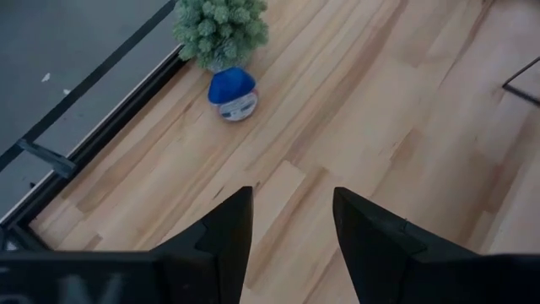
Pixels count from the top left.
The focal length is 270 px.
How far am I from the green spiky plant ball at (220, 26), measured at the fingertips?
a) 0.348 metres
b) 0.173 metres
a
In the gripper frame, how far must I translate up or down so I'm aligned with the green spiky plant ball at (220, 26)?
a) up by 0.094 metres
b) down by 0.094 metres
a
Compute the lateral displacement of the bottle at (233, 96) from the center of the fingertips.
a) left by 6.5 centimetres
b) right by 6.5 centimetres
a
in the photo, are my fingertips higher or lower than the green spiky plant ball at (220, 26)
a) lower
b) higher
a
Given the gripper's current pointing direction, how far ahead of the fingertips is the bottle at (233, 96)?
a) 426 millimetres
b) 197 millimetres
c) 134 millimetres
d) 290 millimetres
d
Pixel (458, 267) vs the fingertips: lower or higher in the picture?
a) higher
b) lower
b
